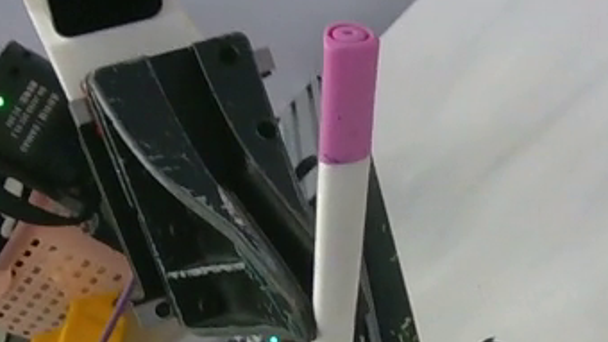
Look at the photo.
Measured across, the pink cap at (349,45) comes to 0.01 meters.
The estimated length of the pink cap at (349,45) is 0.03 meters.
